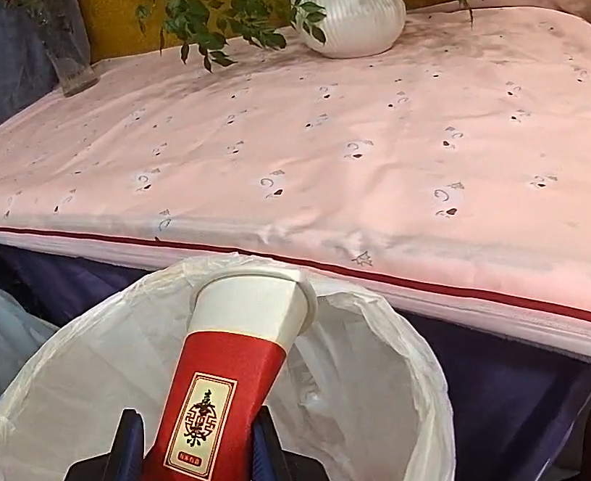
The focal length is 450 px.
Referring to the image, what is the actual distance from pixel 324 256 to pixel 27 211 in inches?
12.74

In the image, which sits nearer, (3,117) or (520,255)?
(520,255)

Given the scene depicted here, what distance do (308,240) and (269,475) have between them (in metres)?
0.183

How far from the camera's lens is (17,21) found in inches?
37.67

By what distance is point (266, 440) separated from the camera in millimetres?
96

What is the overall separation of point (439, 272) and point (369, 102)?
0.823 feet

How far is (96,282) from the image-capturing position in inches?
28.00

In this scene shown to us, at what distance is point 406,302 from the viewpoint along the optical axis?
0.233m

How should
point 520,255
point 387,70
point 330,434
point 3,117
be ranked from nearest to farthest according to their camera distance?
point 520,255 < point 330,434 < point 387,70 < point 3,117

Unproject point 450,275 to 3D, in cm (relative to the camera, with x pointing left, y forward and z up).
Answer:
(-8.0, 22.1, -1.5)

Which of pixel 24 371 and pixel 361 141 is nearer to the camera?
pixel 24 371

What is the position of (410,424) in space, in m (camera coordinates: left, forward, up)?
(-0.057, 0.193, -0.082)

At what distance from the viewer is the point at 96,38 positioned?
1.064 meters

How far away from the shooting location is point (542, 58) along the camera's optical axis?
47.1 centimetres

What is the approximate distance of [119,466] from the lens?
80 millimetres

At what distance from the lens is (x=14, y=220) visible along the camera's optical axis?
0.411 meters

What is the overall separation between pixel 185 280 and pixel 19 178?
14.79 inches
